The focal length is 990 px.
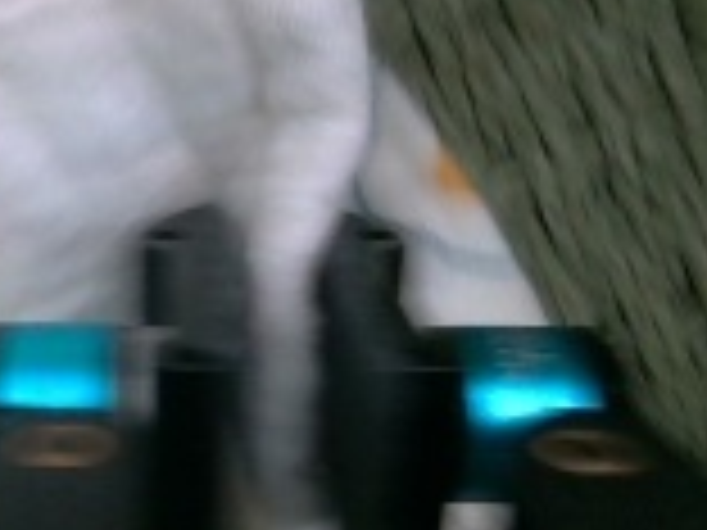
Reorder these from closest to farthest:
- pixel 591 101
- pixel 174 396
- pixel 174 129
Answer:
pixel 174 396 → pixel 174 129 → pixel 591 101

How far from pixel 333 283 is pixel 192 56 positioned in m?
0.026

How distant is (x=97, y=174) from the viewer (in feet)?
0.306

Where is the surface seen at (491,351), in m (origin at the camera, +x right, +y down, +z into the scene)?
(0.010, 0.007, 0.082)

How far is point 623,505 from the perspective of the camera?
0.069 meters

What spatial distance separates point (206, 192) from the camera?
9.7 centimetres

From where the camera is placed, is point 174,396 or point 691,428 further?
point 691,428

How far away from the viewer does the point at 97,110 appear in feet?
0.302

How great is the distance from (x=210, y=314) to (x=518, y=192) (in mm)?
59

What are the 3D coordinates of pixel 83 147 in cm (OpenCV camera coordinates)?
(-2.6, -1.1, 9.2)

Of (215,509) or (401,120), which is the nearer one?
(215,509)

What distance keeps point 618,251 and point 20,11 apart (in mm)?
83

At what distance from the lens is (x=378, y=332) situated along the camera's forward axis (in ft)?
0.271

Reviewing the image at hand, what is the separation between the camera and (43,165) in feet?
0.299

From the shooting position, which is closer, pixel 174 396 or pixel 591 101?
pixel 174 396

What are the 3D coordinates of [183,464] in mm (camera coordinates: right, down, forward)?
(-13, 16, 76)

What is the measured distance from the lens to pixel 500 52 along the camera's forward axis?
4.79 inches

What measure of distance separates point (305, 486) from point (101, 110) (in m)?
0.041

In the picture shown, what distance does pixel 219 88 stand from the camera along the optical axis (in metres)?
0.095

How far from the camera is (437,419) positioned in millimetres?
80

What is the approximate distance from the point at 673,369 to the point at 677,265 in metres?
0.015

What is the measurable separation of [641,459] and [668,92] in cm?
6.9

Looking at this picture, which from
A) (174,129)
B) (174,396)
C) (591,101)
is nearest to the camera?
(174,396)
